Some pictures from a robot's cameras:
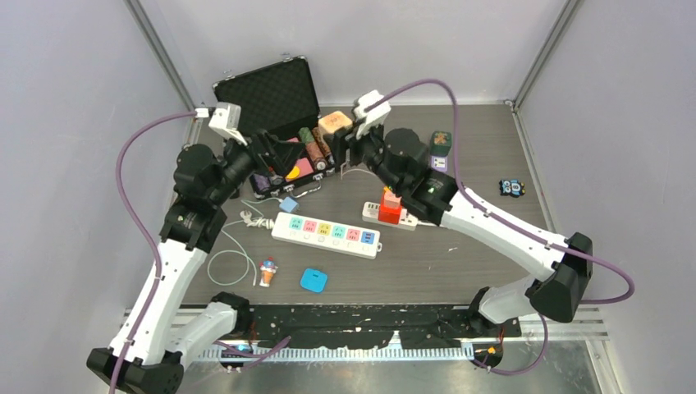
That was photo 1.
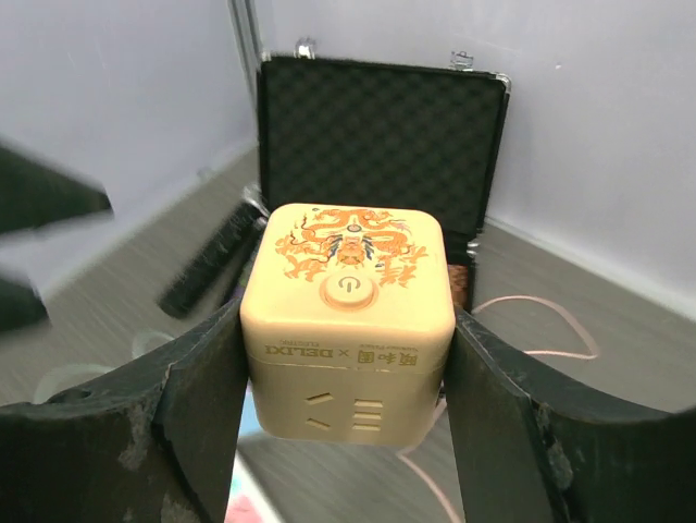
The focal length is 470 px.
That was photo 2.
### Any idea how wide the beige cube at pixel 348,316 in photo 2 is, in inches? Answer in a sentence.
The width across the beige cube at pixel 348,316 in photo 2 works out to 2 inches.

